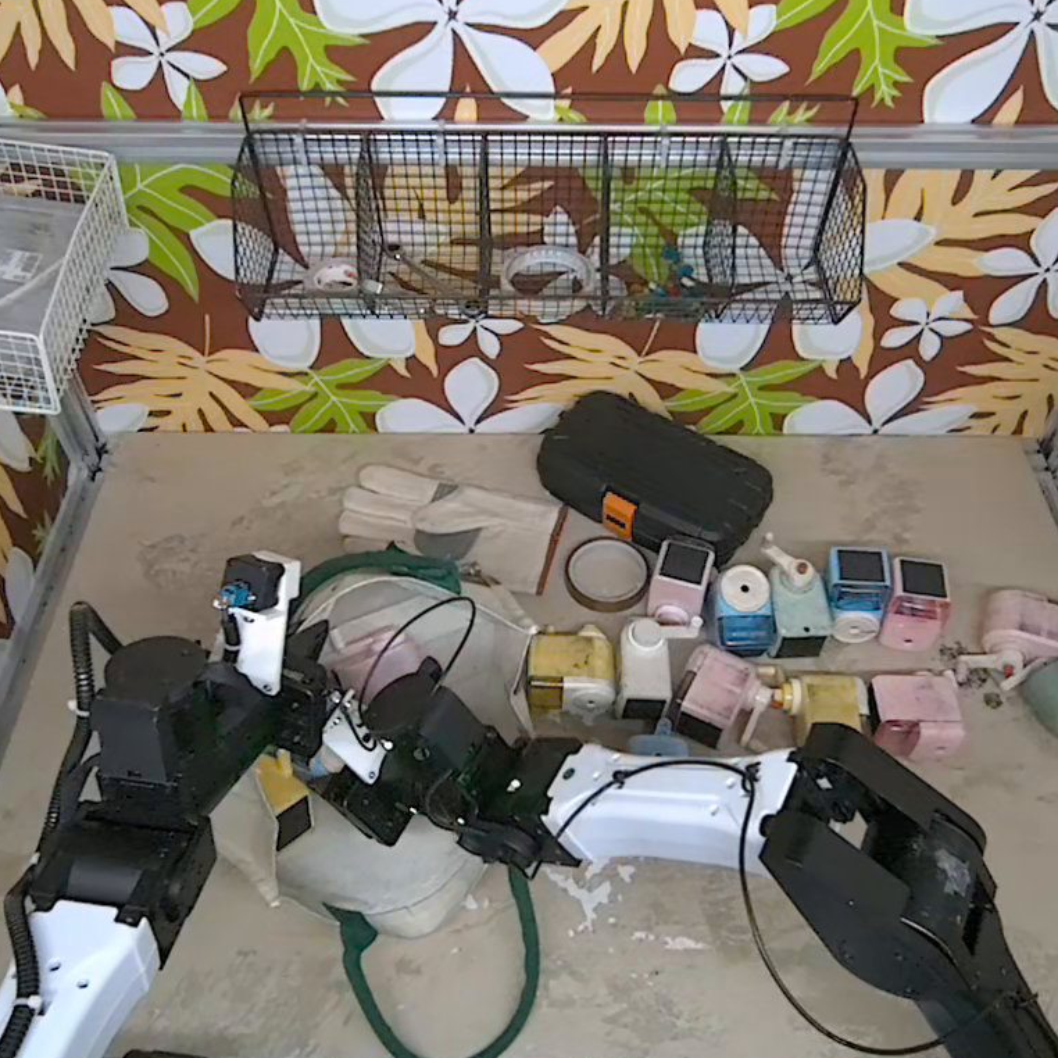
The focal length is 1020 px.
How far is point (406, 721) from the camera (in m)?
0.70
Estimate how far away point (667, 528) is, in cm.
107.5
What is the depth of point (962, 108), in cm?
94.7
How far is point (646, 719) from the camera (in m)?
0.98
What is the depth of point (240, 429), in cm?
125.7
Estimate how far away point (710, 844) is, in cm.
57.8
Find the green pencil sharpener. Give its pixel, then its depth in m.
(801, 631), 1.000 m
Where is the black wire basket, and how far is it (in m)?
(522, 207), 0.995 m
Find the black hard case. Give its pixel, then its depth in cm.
(647, 474), 112.9 cm
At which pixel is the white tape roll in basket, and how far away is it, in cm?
(538, 268), 100.4 cm
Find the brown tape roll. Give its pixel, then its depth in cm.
(604, 574), 111.1 cm
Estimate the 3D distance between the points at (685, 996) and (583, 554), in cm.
46.3
